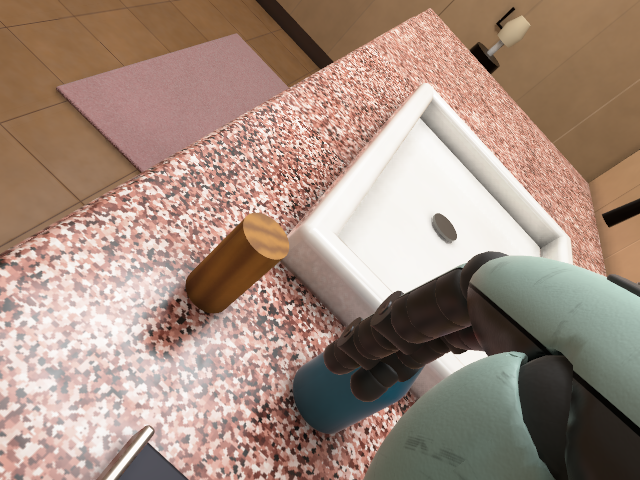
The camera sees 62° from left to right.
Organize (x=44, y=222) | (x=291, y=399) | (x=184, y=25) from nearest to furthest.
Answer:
(x=291, y=399)
(x=44, y=222)
(x=184, y=25)

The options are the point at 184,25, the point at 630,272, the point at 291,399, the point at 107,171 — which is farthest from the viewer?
the point at 184,25

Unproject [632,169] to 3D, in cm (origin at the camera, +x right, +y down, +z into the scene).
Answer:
(99.4, -22.4, 170.0)

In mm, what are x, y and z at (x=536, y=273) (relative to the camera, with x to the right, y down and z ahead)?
(38, 6, 95)

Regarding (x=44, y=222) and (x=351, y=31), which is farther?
(x=351, y=31)

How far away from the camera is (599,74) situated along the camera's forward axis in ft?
8.63

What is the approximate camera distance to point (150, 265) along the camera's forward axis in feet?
1.46

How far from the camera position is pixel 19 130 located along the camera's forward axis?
149.7 cm

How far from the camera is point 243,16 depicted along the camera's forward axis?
2830 millimetres

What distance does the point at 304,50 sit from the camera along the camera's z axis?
10.115 ft

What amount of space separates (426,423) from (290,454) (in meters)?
0.39

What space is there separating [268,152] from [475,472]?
60.7 cm

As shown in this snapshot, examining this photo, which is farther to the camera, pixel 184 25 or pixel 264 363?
pixel 184 25

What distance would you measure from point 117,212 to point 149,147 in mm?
1412

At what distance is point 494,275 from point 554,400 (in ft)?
0.12

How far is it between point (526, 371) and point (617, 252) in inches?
59.80

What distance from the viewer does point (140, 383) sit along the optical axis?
1.252 ft

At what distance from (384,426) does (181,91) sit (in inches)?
71.87

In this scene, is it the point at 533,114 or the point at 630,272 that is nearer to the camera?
the point at 630,272

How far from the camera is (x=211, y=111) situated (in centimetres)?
212.7

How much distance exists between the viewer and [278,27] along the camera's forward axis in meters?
3.05

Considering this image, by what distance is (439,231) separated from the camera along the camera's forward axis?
0.83m

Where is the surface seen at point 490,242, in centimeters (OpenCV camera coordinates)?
(30.4, 0.4, 95.3)
